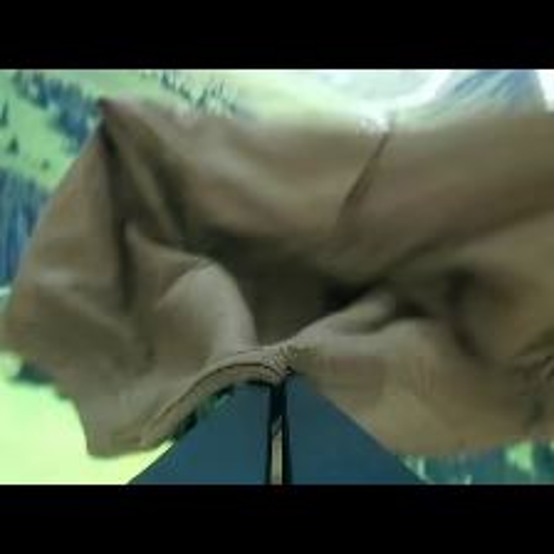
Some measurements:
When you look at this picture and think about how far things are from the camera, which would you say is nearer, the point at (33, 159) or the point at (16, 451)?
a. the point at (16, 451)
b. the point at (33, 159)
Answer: a
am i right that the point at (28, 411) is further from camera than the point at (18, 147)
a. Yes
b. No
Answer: b
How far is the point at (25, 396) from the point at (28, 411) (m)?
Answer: 0.01 metres
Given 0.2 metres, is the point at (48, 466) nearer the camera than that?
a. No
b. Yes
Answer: a
